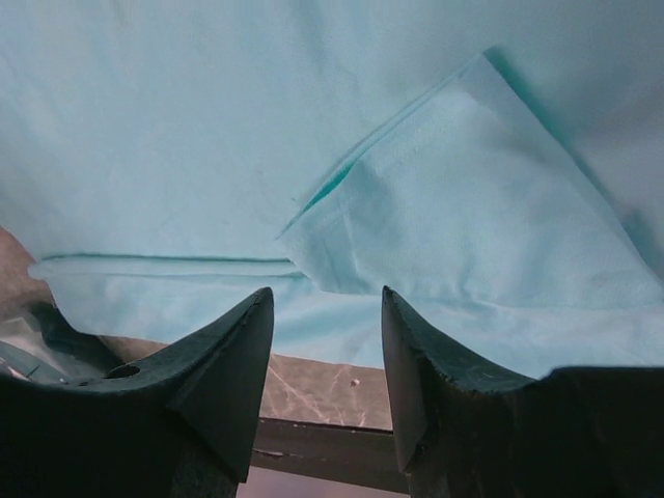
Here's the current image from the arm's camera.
distance to the spot at pixel (55,112) minus distance to the spot at pixel (546,414):
9.8 in.
nearer the camera, the shirt at (187,125) or the spot at pixel (347,135):
The spot at pixel (347,135).
lens-to-spot at pixel (222,89) distance:
8.7 in.
lens-to-spot at pixel (134,24) distance:
8.5 in.
the spot at pixel (206,200) or the spot at pixel (261,351) farther away:
The spot at pixel (206,200).
Distance (the shirt at (187,125), the spot at pixel (134,24)):
2.3 in.
